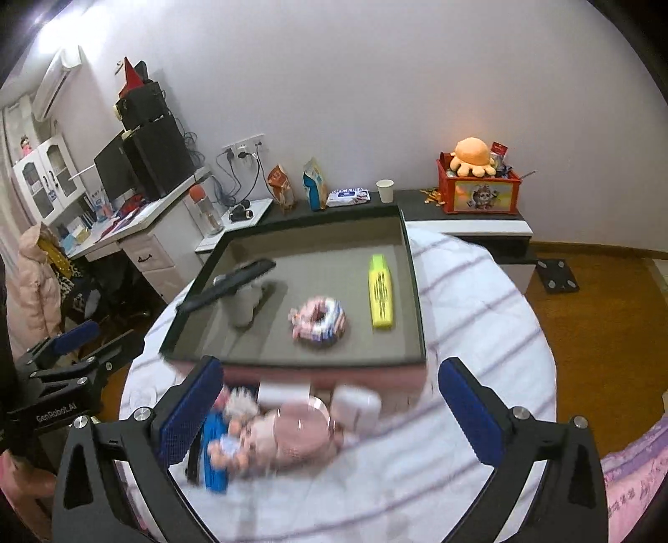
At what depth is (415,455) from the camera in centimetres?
17.2

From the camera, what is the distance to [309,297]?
12.87 inches

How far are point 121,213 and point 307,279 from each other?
1.465 metres

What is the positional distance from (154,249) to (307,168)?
2.484 feet

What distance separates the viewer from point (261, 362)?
0.209m

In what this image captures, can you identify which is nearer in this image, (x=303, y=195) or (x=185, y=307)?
(x=185, y=307)

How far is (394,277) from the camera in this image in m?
0.316

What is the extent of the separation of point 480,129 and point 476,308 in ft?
3.402

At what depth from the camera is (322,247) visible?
38.9cm

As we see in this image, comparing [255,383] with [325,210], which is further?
[325,210]

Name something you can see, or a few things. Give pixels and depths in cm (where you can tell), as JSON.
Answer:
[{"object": "pink block doughnut", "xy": [320, 320], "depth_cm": 27.2}, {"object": "yellow highlighter", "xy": [381, 293], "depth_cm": 28.6}, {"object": "white plug", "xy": [244, 303], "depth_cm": 29.8}, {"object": "black remote", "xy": [228, 286], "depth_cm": 26.9}, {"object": "dark-rimmed tray", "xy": [413, 302]}]

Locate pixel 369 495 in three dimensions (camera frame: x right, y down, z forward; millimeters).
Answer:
(33, 169, 156)

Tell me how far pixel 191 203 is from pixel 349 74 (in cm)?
92.6

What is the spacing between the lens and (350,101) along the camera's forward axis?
87.6cm

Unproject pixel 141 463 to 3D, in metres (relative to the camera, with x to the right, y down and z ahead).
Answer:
(-0.049, 0.046, 0.041)

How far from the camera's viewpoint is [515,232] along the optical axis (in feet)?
2.509

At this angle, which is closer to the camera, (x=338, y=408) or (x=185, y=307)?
(x=338, y=408)

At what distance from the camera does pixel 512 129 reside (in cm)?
76.5
